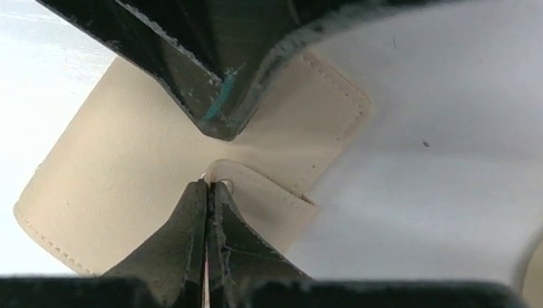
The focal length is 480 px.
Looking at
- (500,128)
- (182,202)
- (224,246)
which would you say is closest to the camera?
(224,246)

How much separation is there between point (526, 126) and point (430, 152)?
0.111 ft

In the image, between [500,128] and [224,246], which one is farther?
[500,128]

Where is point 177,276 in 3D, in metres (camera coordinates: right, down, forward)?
(-0.015, 0.020, 0.078)

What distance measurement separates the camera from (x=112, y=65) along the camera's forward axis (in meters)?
0.153

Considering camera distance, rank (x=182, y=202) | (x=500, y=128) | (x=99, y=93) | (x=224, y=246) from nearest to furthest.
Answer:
(x=224, y=246), (x=182, y=202), (x=99, y=93), (x=500, y=128)

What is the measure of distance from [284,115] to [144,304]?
5.04 inches

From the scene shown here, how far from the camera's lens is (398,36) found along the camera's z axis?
16.7 centimetres

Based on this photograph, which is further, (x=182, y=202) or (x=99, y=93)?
(x=99, y=93)

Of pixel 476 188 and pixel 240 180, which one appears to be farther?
pixel 476 188

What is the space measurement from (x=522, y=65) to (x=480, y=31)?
1.9cm

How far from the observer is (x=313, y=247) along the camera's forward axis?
7.13 inches

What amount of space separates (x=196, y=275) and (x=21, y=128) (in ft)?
0.373

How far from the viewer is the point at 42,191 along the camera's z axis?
154 millimetres

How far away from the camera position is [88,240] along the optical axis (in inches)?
6.21

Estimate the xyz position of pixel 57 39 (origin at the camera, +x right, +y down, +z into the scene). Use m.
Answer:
(-0.072, -0.039, 0.155)

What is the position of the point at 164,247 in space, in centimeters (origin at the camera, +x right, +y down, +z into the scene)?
(-2.1, 1.8, 9.2)

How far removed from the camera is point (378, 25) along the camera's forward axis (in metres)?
0.165

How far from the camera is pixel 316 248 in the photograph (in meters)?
0.181

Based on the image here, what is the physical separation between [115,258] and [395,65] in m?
0.115

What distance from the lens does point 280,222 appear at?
16.8 centimetres

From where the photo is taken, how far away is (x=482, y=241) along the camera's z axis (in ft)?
0.614
